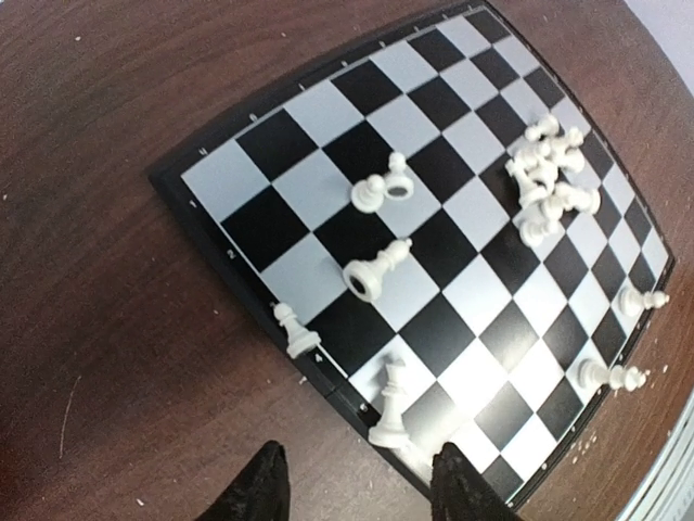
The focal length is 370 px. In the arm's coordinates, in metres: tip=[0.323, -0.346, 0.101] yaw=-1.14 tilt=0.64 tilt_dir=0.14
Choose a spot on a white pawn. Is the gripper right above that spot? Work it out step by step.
White pawn: pixel (301, 341)
Going straight down, the gripper lands at: (324, 404)
Gap right in the picture ≈ -0.013 m
Gap up in the picture ≈ 0.034 m
Picture right, in the arm's axes = (cos(yaw), sin(yaw)) = (cos(-1.14), sin(-1.14)) = (0.418, -0.909)
Picture up, in the arm's axes = (-sin(yaw), cos(yaw)) = (0.909, 0.418)
Move = gap right · picture right + gap up · picture up = -0.013 · (0.418, -0.909) + 0.034 · (0.909, 0.418) = (0.025, 0.026) m
New position = tip + move = (0.323, -0.346) + (0.025, 0.026) = (0.348, -0.320) m
Distance to move = √(0.025² + 0.026²) = 0.036 m
Lined up (within 0.02 m)? 0.036 ≥ 0.02, so no
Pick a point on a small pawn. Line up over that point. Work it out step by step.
Small pawn: pixel (548, 125)
Going straight down, the gripper lands at: (324, 404)
Gap right in the picture ≈ 0.136 m
Gap up in the picture ≈ 0.165 m
Picture right, in the arm's axes = (cos(yaw), sin(yaw)) = (cos(-1.14), sin(-1.14)) = (0.418, -0.909)
Picture up, in the arm's axes = (-sin(yaw), cos(yaw)) = (0.909, 0.418)
Move = gap right · picture right + gap up · picture up = 0.136 · (0.418, -0.909) + 0.165 · (0.909, 0.418) = (0.207, -0.055) m
New position = tip + move = (0.323, -0.346) + (0.207, -0.055) = (0.530, -0.401) m
Distance to move = √(0.207² + (-0.055)²) = 0.214 m
Lined up before the move (within 0.02 m)? 0.214 ≥ 0.02, so no
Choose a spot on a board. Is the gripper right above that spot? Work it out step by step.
Board: pixel (492, 320)
Going straight down, the gripper lands at: (324, 404)
Gap right in the picture ≈ 0.088 m
Gap up in the picture ≈ 0.043 m
Picture right, in the arm's axes = (cos(yaw), sin(yaw)) = (cos(-1.14), sin(-1.14)) = (0.418, -0.909)
Picture up, in the arm's axes = (-sin(yaw), cos(yaw)) = (0.909, 0.418)
Move = gap right · picture right + gap up · picture up = 0.088 · (0.418, -0.909) + 0.043 · (0.909, 0.418) = (0.076, -0.062) m
New position = tip + move = (0.323, -0.346) + (0.076, -0.062) = (0.399, -0.408) m
Distance to move = √(0.076² + (-0.062)²) = 0.098 m
Lined up (within 0.02 m)? 0.098 ≥ 0.02, so no
